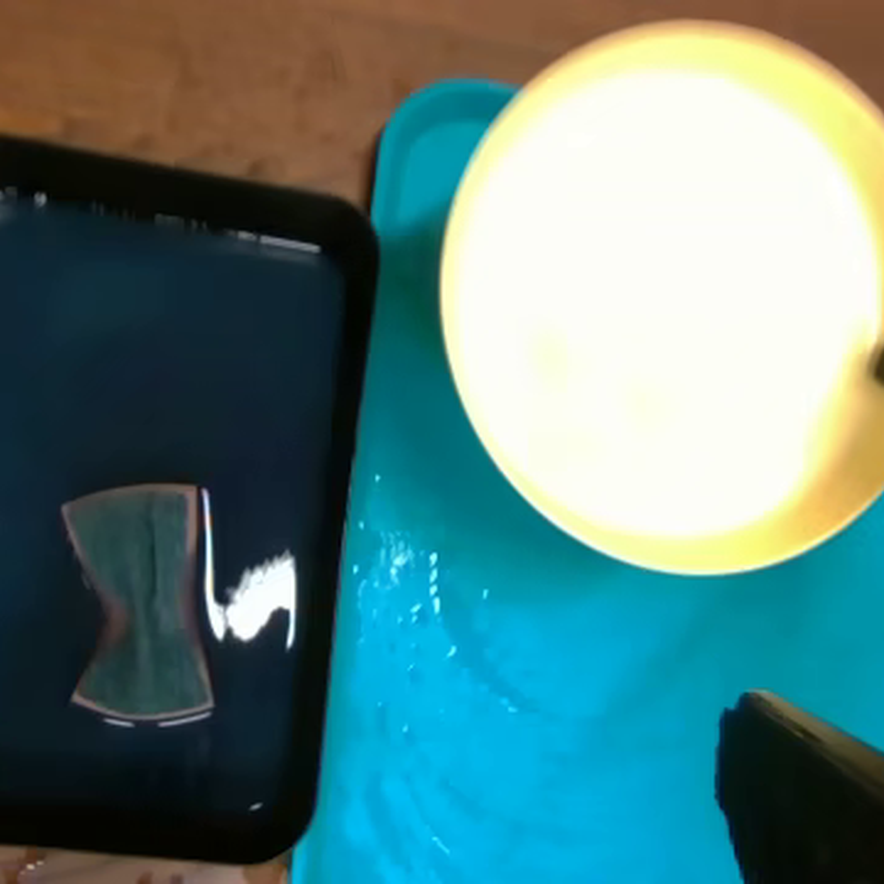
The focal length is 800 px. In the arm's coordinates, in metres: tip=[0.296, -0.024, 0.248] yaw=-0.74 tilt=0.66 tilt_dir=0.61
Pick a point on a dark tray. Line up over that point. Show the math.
Dark tray: pixel (138, 357)
Spot straight below the gripper: (233, 629)
Offset right in the image ≈ -0.045 m
Offset up in the image ≈ 0.117 m
Image right, in the arm's axes = (cos(yaw), sin(yaw)) = (cos(-0.74), sin(-0.74)) = (0.738, -0.674)
Image up, in the arm's axes = (-sin(yaw), cos(yaw)) = (0.674, 0.738)
Move = offset right × image right + offset up × image up = -0.045 × (0.738, -0.674) + 0.117 × (0.674, 0.738) = (0.046, 0.117) m
Target = tip + move = (0.296, -0.024) + (0.046, 0.117) = (0.342, 0.093) m
Distance to move = √(0.046² + 0.117²) = 0.126 m
Lined up before moving (within 0.02 m)? 0.126 ≥ 0.02, so no
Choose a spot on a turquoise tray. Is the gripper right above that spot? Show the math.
Turquoise tray: pixel (541, 666)
Spot straight below the gripper: (233, 629)
Offset right in the image ≈ 0.139 m
Offset up in the image ≈ -0.018 m
Image right, in the arm's axes = (cos(yaw), sin(yaw)) = (cos(-0.74), sin(-0.74)) = (0.738, -0.674)
Image up, in the arm's axes = (-sin(yaw), cos(yaw)) = (0.674, 0.738)
Move = offset right × image right + offset up × image up = 0.139 × (0.738, -0.674) + (-0.018) × (0.674, 0.738) = (0.090, -0.107) m
Target = tip + move = (0.296, -0.024) + (0.090, -0.107) = (0.386, -0.131) m
Distance to move = √(0.090² + (-0.107)²) = 0.140 m
Lined up (within 0.02 m)? 0.140 ≥ 0.02, so no
